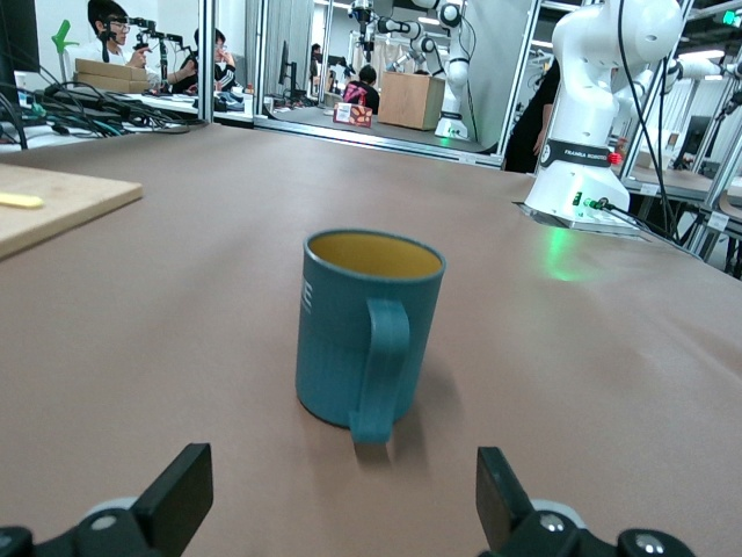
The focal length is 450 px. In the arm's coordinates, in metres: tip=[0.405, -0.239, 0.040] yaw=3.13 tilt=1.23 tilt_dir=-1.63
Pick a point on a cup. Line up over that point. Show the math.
Cup: pixel (372, 283)
Spot straight below the gripper: (332, 548)
Error right in the image ≈ 0.005 m
Error up in the image ≈ 0.074 m
Image right, in the arm's axes = (cos(yaw), sin(yaw)) = (cos(3.13), sin(3.13)) = (-1.000, 0.012)
Image up, in the arm's axes = (-sin(yaw), cos(yaw)) = (-0.012, -1.000)
Move = error right × image right + error up × image up = 0.005 × (-1.000, 0.012) + 0.074 × (-0.012, -1.000) = (-0.006, -0.074) m
Target = tip + move = (0.405, -0.239) + (-0.006, -0.074) = (0.399, -0.313) m
Length of the move = √((-0.006)² + (-0.074)²) = 0.074 m
Lined up to begin with (within 0.02 m)? 0.074 ≥ 0.02, so no
